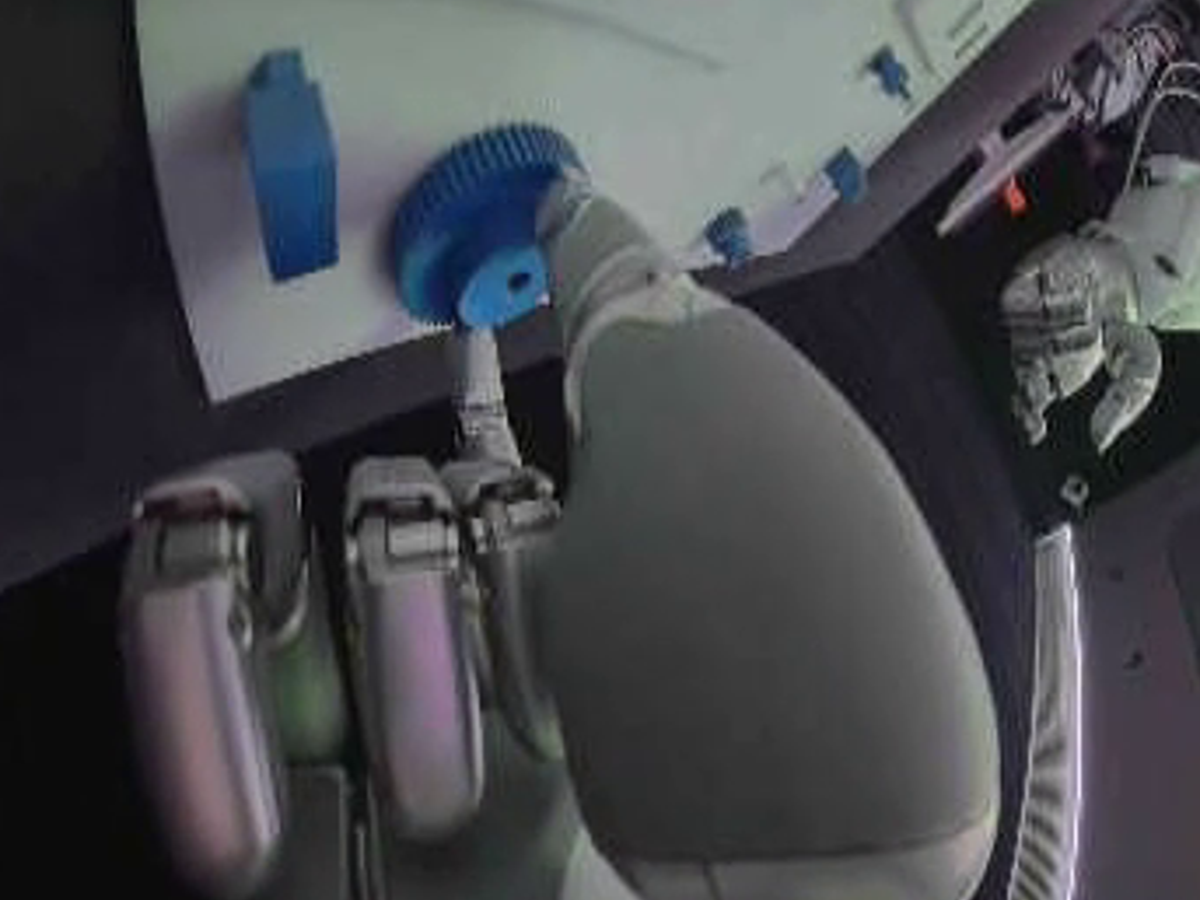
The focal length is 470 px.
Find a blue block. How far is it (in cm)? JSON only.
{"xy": [292, 159], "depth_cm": 5.5}
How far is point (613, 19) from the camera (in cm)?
8.6
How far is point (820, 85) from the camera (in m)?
0.171
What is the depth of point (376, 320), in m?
0.141
